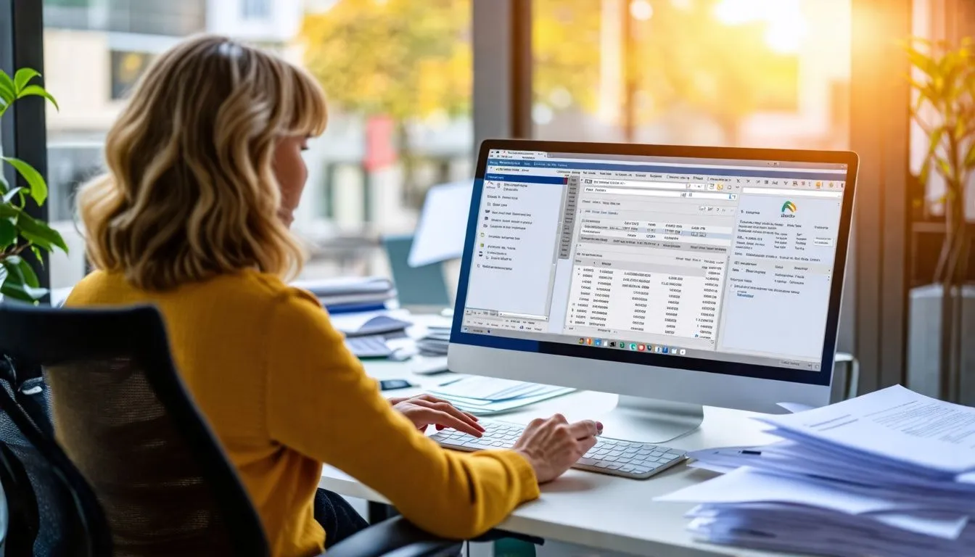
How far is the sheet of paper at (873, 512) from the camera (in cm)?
104.1
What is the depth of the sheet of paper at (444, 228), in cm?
277.9
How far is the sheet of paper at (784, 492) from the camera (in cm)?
108.5
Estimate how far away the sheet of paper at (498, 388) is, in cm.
172.9
